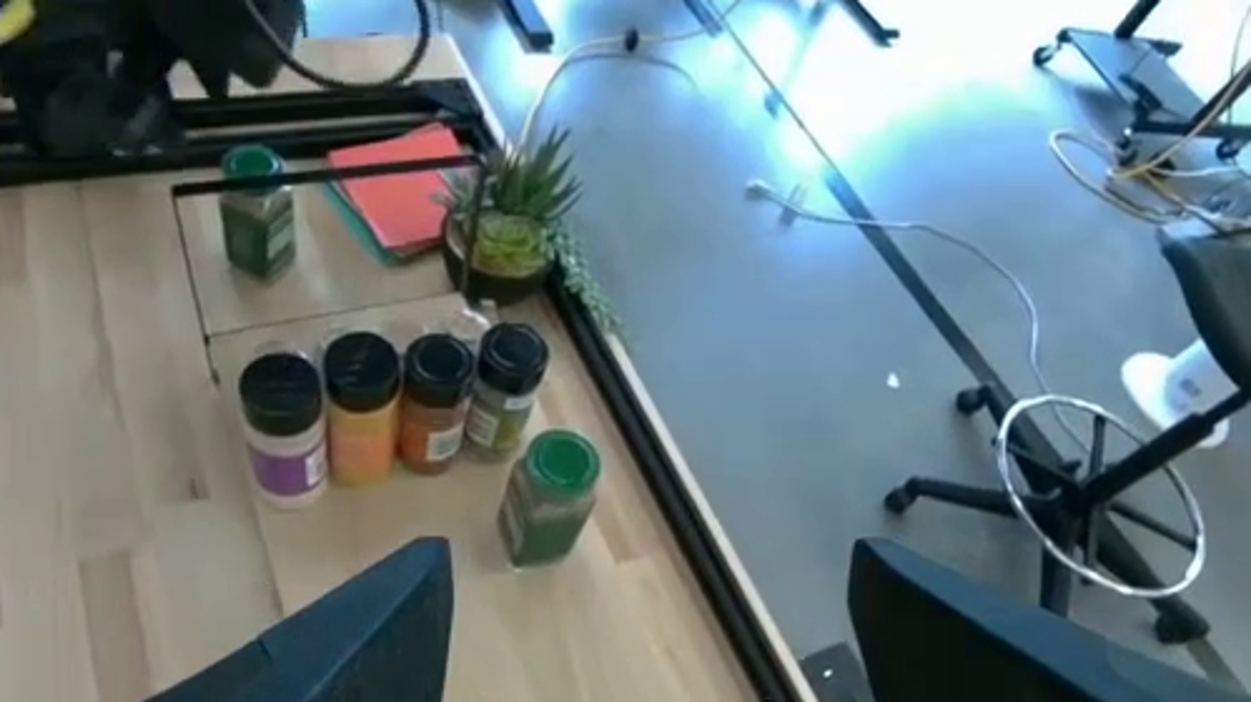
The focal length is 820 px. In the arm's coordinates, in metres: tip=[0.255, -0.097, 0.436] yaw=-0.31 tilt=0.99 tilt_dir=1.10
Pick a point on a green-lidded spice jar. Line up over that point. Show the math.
Green-lidded spice jar: pixel (550, 500)
Going straight down, the gripper lands: below the image
Gap right in the image ≈ 0.044 m
Gap up in the image ≈ 0.193 m
Image right, in the arm's axes = (cos(yaw), sin(yaw)) = (cos(-0.31), sin(-0.31)) = (0.952, -0.305)
Image up, in the arm's axes = (-sin(yaw), cos(yaw)) = (0.305, 0.952)
Move = gap right * image right + gap up * image up = 0.044 * (0.952, -0.305) + 0.193 * (0.305, 0.952) = (0.101, 0.170) m
New position = tip + move = (0.255, -0.097) + (0.101, 0.170) = (0.356, 0.073) m
Length of the move = sqrt(0.101^2 + 0.170^2) = 0.198 m
Lined up before the move (within 0.02 m)? 0.198 >= 0.02, so no
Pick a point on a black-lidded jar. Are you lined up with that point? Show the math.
Black-lidded jar: pixel (510, 367)
Going straight down, the gripper lands: below the image
Gap right in the image ≈ 0.015 m
Gap up in the image ≈ 0.278 m
Image right, in the arm's axes = (cos(yaw), sin(yaw)) = (cos(-0.31), sin(-0.31)) = (0.952, -0.305)
Image up, in the arm's axes = (-sin(yaw), cos(yaw)) = (0.305, 0.952)
Move = gap right * image right + gap up * image up = 0.015 * (0.952, -0.305) + 0.278 * (0.305, 0.952) = (0.099, 0.260) m
New position = tip + move = (0.255, -0.097) + (0.099, 0.260) = (0.354, 0.163) m
Length of the move = sqrt(0.099^2 + 0.260^2) = 0.278 m
Lined up (within 0.02 m)? 0.278 >= 0.02, so no
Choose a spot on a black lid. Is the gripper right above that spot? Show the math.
Black lid: pixel (282, 394)
Going straight down, the gripper lands: below the image
Gap right in the image ≈ -0.112 m
Gap up in the image ≈ 0.230 m
Image right, in the arm's axes = (cos(yaw), sin(yaw)) = (cos(-0.31), sin(-0.31)) = (0.952, -0.305)
Image up, in the arm's axes = (-sin(yaw), cos(yaw)) = (0.305, 0.952)
Move = gap right * image right + gap up * image up = -0.112 * (0.952, -0.305) + 0.230 * (0.305, 0.952) = (-0.036, 0.253) m
New position = tip + move = (0.255, -0.097) + (-0.036, 0.253) = (0.219, 0.156) m
Length of the move = sqrt((-0.036)^2 + 0.253^2) = 0.256 m
Lined up (within 0.02 m)? 0.256 >= 0.02, so no
